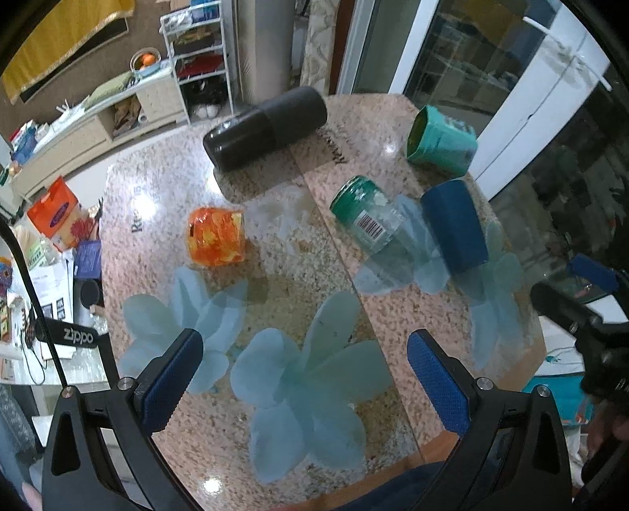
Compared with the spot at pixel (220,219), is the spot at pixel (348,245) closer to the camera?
No
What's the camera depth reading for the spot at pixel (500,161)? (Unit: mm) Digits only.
553
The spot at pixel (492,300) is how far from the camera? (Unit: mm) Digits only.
304
